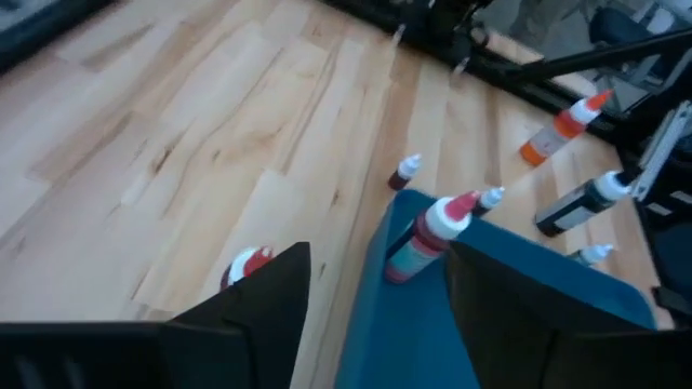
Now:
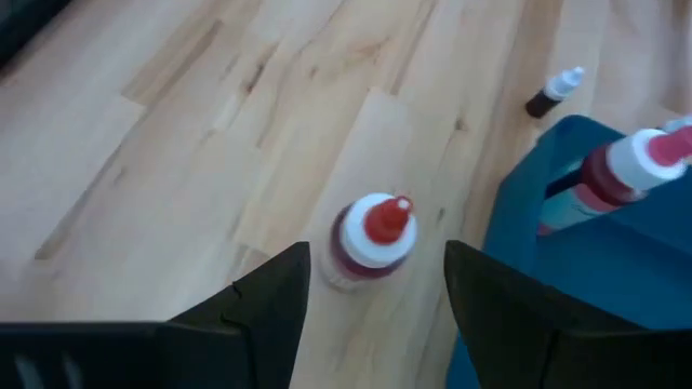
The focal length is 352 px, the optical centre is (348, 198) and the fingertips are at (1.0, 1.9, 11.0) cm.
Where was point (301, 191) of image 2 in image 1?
[201, 255]
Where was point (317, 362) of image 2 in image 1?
out of view
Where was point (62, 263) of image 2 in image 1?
out of view
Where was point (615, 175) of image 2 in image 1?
[430, 230]
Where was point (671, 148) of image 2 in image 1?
[458, 209]
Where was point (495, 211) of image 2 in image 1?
[365, 263]
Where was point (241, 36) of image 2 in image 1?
[153, 124]
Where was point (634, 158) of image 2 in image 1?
[438, 217]
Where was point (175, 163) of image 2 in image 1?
[80, 234]
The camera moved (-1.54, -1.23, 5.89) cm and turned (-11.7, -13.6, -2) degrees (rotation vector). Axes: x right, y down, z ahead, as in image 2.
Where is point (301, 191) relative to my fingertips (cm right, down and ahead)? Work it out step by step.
In image 1: (201, 255)
Lens distortion: small
With the camera's turn undone = (201, 255) rotated by (11.7, 13.6, 2) degrees = (293, 178)
Disparity in y = 178 - 191 = -13 px
Pixels from centre = 178 - 198 = -20 px
Depth = (focal length * move down - pixels from centre * move ahead) / disparity = (352 * (-1.23) - (-20) * 5.89) / (-13) = (-432.96 - (-117.8)) / (-13) = -315.16 / (-13) = 24.2 cm
Right of the camera = (x - centre x) * depth / focal length = (301 - 348) * 24.2 / 352 = -3.2 cm
Down from the camera = (y - centre y) * depth / focal length = (191 - 198) * 24.2 / 352 = -0.5 cm
From the fingertips = (right, down, depth) - fingertips = (-3.2, -0.5, 24.2) - (1.0, 1.9, 11.0) = (-4.2, -2.4, 13.2) cm
Would closing now pinch that exact spot? no
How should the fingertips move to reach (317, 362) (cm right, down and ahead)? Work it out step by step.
In image 1: out of view, so can't triangulate
Depth by eye ~ 20.1 cm
Right of the camera = (x - centre x) * depth / focal length = (317 - 348) * 20.1 / 352 = -1.8 cm
Down from the camera = (y - centre y) * depth / focal length = (362 - 198) * 20.1 / 352 = 9.4 cm
From the fingertips = (right, down, depth) - fingertips = (-1.8, 9.4, 20.1) - (1.0, 1.9, 11.0) = (-2.8, 7.5, 9.1) cm
Would closing now pinch that exact spot? no
